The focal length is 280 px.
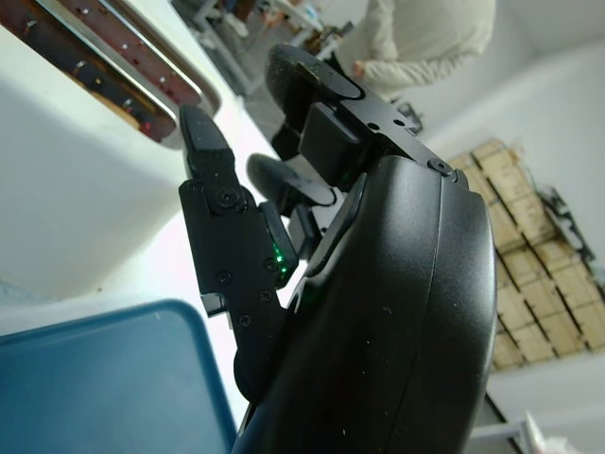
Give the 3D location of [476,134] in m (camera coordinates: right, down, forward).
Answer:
(1.812, -0.880, 2.824)

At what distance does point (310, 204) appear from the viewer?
0.112 metres

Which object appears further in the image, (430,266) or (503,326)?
(503,326)

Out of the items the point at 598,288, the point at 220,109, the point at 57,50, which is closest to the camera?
the point at 57,50

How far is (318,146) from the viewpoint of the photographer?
0.105 metres

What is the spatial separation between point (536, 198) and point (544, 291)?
85.4 centimetres

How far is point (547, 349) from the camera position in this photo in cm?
257.6

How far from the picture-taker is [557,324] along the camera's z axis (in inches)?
99.27

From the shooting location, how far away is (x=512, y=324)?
8.863 ft

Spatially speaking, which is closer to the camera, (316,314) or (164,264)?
(316,314)

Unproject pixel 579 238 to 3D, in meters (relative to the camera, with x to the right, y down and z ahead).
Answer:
(2.451, 0.134, 2.404)

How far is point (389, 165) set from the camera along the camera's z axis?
0.247ft

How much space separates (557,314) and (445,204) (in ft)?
11.388

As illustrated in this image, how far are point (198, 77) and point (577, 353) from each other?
12.048 feet

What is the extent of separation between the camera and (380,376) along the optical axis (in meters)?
0.050

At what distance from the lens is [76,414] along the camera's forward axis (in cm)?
17.8

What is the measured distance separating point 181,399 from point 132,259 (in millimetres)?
126

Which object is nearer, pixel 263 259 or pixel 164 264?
pixel 263 259

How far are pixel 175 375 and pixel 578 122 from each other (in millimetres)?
3545

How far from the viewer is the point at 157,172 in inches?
4.87

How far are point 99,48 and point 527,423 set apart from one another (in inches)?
64.21

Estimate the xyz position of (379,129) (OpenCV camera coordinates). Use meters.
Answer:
(0.029, -0.032, 0.096)

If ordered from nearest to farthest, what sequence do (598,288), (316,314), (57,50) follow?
(316,314) < (57,50) < (598,288)
